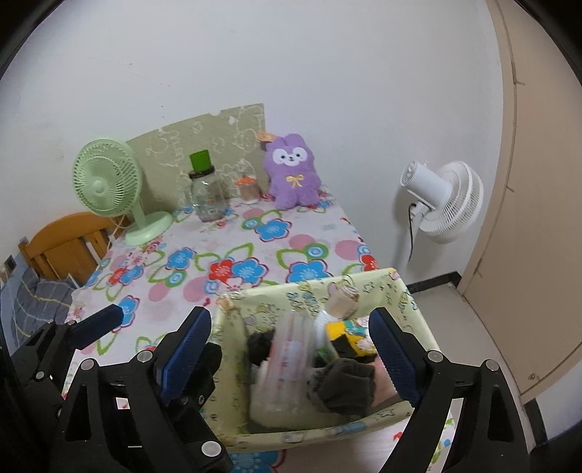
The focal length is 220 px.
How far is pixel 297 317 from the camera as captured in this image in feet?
0.74

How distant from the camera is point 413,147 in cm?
64.8

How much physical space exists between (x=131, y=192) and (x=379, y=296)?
0.56m

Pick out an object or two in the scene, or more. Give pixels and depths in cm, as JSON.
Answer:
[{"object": "yellow box", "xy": [401, 291], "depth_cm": 20.6}, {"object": "purple plush toy", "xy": [292, 173], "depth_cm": 54.7}]

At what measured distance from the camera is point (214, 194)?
54.3cm

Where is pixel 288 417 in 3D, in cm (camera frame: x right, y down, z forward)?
(-0.1, 15.7, 16.6)

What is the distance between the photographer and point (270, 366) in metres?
0.19

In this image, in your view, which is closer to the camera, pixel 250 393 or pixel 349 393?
pixel 349 393

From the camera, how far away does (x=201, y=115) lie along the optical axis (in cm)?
52.8

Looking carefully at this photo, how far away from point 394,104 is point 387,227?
47.6 centimetres

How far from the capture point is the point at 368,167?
0.68 m

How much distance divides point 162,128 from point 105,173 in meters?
0.25

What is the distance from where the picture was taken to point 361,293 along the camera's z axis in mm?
237

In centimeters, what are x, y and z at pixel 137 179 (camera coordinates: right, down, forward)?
(-36.5, -16.9, 43.1)

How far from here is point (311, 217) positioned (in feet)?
1.74

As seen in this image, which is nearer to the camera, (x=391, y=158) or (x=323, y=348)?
(x=323, y=348)

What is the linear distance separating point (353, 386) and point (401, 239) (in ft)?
2.87

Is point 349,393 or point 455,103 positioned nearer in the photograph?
point 349,393
